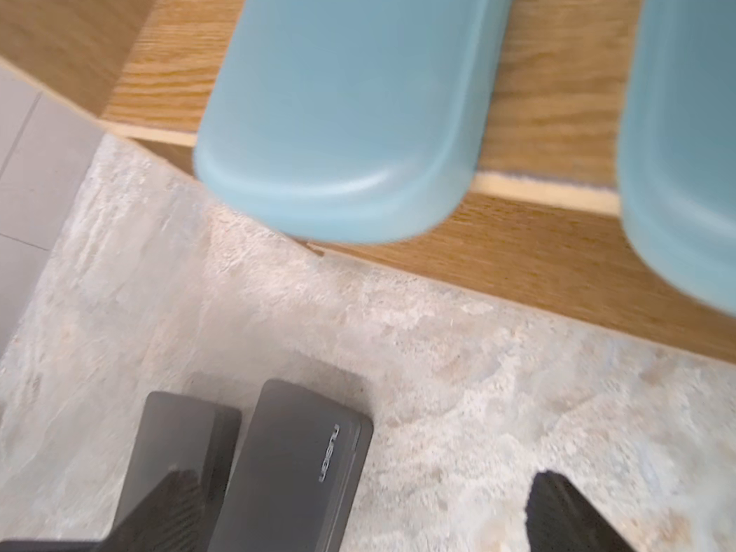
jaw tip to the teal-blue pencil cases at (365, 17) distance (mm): 96
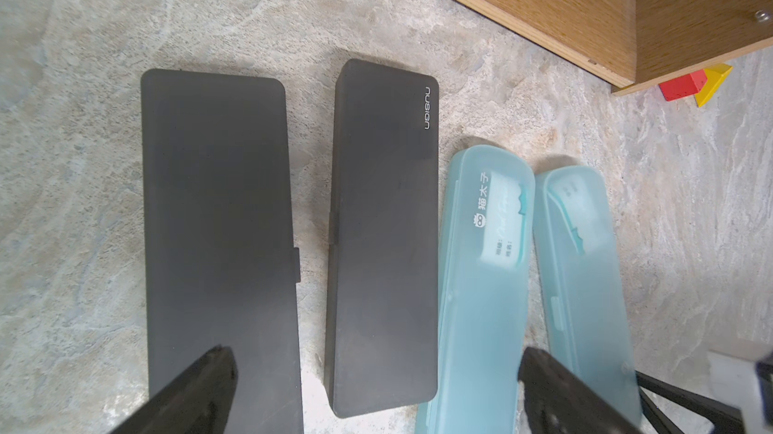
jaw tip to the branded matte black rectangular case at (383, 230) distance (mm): 97
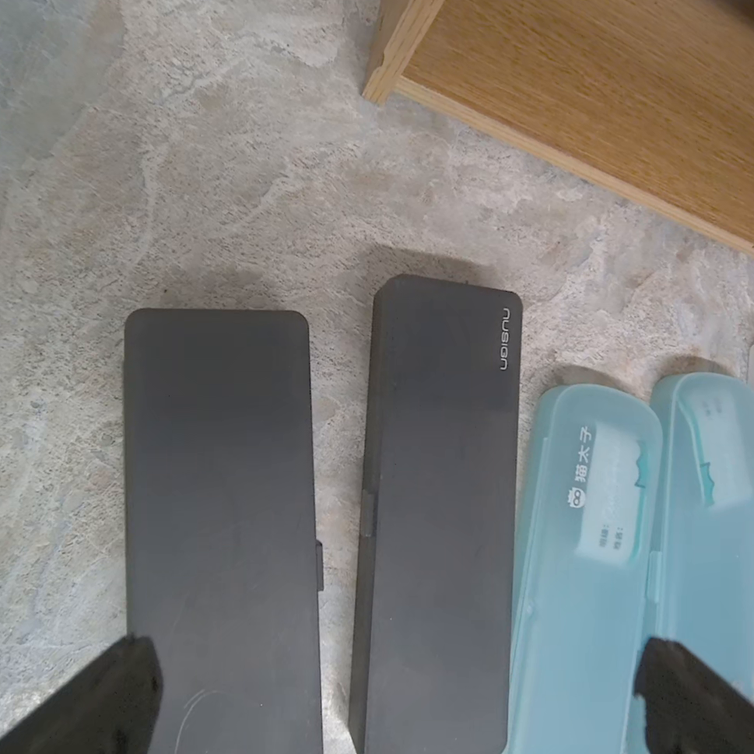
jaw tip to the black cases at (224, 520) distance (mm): 120
